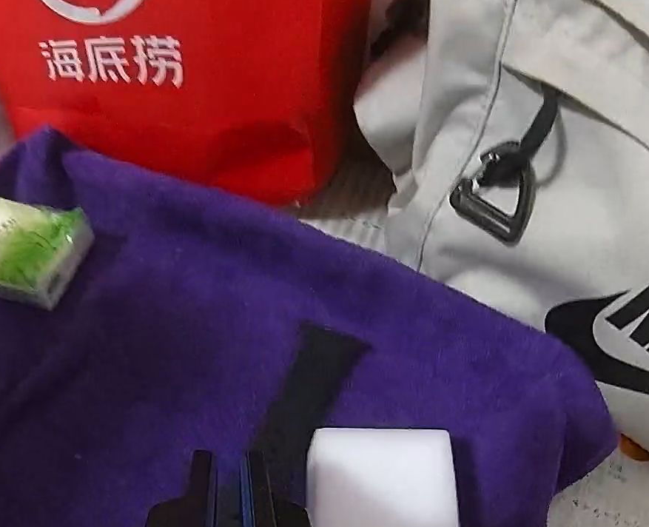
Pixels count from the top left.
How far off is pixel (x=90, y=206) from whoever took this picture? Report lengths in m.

0.24 metres

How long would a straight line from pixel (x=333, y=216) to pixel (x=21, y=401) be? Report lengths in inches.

8 inches

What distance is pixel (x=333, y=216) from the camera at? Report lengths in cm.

28 centimetres

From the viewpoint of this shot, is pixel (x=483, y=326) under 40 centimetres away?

Yep

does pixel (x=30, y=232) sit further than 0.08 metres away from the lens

Yep

